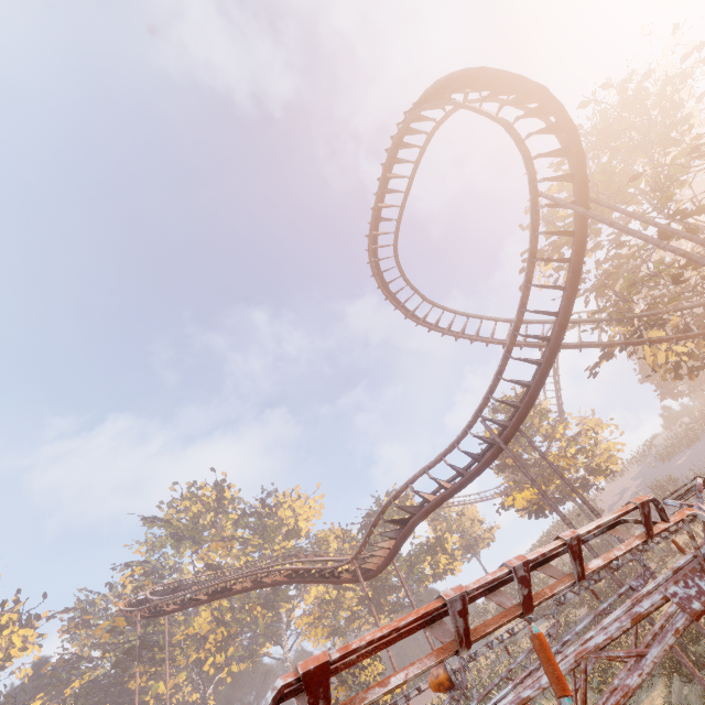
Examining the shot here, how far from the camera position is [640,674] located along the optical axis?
1951mm

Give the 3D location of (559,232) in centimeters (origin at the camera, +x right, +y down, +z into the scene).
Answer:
(661, -383, 1128)

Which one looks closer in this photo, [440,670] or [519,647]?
[440,670]

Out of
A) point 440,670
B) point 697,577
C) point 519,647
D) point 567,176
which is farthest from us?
point 519,647

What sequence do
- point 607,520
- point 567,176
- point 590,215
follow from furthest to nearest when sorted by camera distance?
point 567,176 > point 590,215 > point 607,520

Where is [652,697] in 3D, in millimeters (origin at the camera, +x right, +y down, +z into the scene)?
(11869, 13654, 13938)

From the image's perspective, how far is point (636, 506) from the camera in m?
1.62

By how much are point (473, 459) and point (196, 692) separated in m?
70.3

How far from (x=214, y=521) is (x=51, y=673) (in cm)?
2971

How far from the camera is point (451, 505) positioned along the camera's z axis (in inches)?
2260

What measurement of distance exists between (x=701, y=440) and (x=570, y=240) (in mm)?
42511

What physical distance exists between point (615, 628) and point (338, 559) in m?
22.5

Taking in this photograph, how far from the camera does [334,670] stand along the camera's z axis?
117 cm

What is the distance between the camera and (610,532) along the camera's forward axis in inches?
69.4

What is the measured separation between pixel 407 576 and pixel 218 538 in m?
27.5

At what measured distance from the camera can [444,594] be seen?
1.19m

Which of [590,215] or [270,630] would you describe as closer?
[590,215]

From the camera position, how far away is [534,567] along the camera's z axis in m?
1.55

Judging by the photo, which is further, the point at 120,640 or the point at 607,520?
the point at 120,640

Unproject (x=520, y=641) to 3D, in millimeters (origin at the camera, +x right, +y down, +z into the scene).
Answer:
(14662, 25237, 30766)

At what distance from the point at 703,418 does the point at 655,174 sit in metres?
48.2

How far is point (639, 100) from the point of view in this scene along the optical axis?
55.9 ft

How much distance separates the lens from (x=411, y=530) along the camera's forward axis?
14.9 metres
